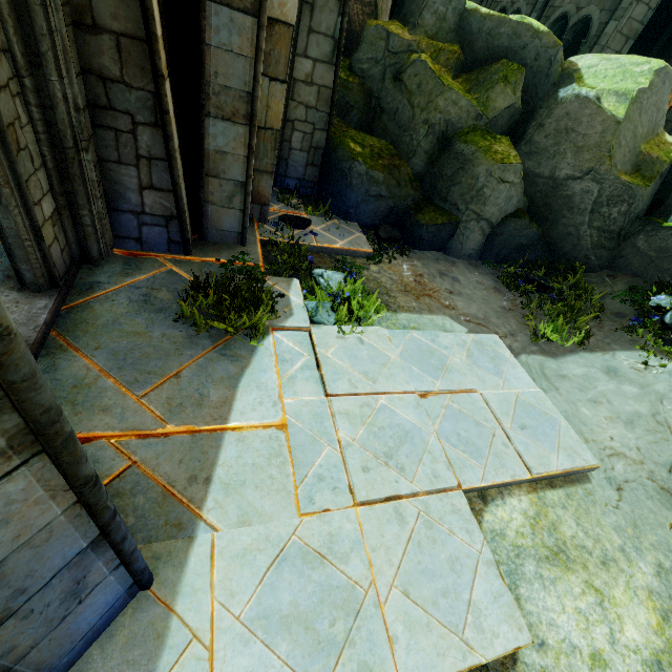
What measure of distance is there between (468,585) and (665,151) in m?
9.32

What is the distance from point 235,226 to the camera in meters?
5.19

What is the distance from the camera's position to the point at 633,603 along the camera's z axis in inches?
126

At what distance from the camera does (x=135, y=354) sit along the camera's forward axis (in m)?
3.43

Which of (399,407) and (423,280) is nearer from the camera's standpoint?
(399,407)

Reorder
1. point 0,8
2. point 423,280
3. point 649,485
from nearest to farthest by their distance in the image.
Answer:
point 0,8 < point 649,485 < point 423,280

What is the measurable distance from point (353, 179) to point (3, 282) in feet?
18.8

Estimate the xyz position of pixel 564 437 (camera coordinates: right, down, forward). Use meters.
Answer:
(2.92, 1.30, 4.30)

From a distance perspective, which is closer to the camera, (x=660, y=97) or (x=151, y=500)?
(x=151, y=500)

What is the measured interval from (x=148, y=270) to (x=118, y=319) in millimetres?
973

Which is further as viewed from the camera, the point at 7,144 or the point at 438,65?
the point at 438,65

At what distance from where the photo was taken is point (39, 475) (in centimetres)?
115

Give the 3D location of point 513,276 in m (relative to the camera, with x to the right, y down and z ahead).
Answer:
(4.02, -1.34, 7.59)

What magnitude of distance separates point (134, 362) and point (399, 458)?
2814mm

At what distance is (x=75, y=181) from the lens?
3.47m

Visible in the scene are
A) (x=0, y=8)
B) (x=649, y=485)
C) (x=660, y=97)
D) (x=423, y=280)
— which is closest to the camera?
(x=0, y=8)

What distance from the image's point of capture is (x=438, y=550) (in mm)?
2869

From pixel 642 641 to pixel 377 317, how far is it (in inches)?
168

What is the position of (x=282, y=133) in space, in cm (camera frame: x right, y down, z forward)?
(-107, -409, 679)

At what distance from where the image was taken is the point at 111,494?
8.23 ft

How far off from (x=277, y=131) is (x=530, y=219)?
18.3 ft

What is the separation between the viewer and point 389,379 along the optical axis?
412cm

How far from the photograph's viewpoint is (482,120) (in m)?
6.92
